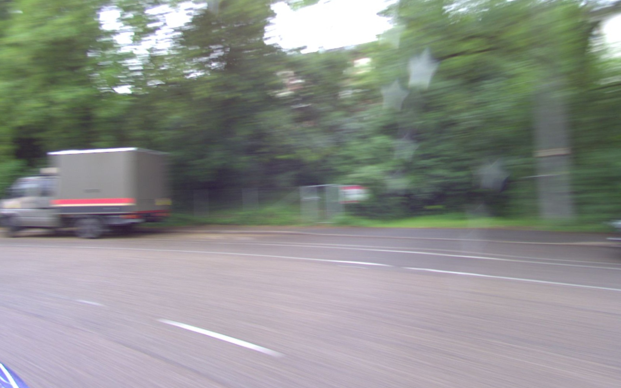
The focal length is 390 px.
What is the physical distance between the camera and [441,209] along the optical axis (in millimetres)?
19120

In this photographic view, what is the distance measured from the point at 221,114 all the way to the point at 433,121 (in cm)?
1200

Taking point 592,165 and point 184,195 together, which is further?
point 184,195

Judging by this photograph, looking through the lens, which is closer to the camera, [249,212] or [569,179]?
[569,179]

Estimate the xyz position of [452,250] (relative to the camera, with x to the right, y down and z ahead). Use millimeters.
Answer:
(3232, 1246, 8778)

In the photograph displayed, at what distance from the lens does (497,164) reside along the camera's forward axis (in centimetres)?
1630

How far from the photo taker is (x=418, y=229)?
13356mm

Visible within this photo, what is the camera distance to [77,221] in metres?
14.6

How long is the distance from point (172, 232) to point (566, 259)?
13.3 meters

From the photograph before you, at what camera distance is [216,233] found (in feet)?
48.5

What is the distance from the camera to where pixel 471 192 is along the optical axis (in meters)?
18.0

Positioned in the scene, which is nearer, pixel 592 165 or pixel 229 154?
pixel 592 165

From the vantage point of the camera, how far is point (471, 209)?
1761cm

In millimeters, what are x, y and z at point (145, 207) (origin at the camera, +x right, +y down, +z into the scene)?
(-5844, 477, 14118)

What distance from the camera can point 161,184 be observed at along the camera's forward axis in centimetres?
1505

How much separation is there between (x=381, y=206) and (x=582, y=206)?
743 centimetres

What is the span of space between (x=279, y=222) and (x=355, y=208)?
10.3 ft

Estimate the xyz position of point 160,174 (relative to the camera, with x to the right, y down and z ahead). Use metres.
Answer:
(-5.67, -0.73, 15.02)

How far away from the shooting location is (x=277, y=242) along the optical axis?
11.6 m

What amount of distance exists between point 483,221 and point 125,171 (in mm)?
13573

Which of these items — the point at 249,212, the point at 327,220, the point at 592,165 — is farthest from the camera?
the point at 249,212

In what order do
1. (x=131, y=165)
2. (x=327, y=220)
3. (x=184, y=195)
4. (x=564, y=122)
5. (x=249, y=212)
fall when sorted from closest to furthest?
(x=564, y=122) → (x=131, y=165) → (x=327, y=220) → (x=249, y=212) → (x=184, y=195)

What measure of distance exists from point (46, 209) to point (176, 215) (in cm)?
529
